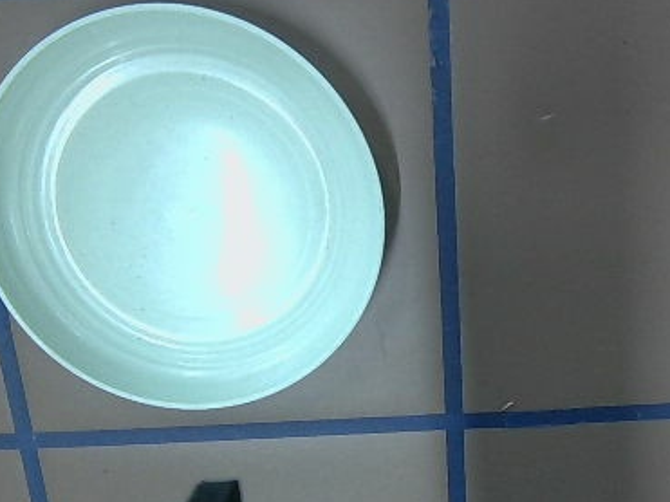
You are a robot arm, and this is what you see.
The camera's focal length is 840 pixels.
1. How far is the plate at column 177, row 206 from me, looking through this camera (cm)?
42.4
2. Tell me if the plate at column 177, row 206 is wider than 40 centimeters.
no
